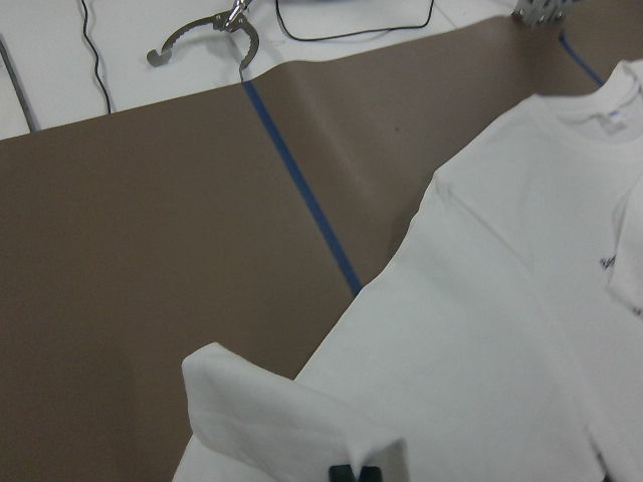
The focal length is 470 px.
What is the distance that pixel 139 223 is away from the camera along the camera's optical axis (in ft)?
1.277

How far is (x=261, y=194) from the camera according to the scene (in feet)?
1.359

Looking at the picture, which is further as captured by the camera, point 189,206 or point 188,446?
point 189,206

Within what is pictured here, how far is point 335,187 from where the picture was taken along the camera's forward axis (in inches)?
16.70

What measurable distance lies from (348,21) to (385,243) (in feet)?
1.511

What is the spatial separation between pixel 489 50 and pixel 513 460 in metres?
0.436

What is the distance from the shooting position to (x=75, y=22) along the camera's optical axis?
0.658 m

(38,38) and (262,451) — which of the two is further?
(38,38)

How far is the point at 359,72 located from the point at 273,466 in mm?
420

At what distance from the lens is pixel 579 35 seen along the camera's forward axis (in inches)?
22.34

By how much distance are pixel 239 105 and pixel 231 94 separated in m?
0.017

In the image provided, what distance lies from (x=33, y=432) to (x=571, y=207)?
46.8cm

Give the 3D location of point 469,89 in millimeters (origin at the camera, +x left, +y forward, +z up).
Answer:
(-159, 504, 166)

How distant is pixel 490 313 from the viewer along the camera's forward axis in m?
0.374

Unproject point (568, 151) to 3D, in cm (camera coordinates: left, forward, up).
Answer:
(-24.8, 47.0, 9.3)

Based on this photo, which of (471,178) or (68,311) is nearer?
(68,311)

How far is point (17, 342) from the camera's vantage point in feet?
1.092

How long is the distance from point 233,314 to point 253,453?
171 mm

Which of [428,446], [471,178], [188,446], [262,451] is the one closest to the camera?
[262,451]

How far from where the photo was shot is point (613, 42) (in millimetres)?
567

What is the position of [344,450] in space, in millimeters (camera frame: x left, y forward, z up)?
(-8, 165, -73)

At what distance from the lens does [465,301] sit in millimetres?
377

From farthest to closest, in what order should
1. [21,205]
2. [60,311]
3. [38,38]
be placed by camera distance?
[38,38] > [21,205] > [60,311]
